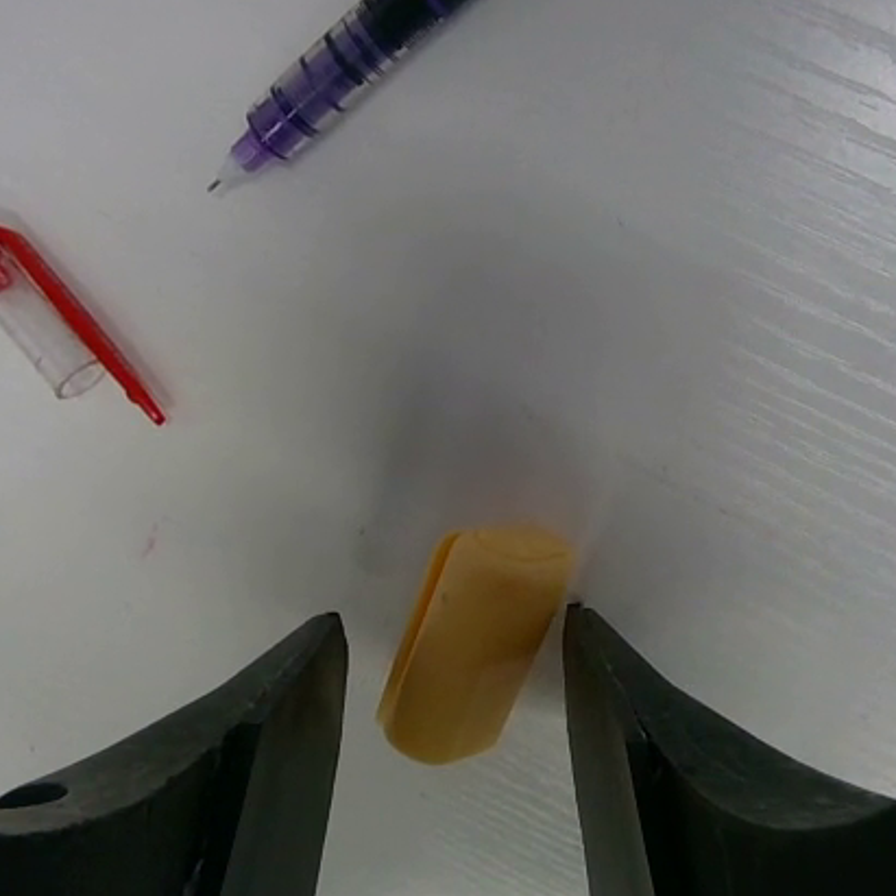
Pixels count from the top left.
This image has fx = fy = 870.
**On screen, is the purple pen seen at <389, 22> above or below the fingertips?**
above

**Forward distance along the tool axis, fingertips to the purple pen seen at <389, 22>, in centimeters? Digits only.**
5.4

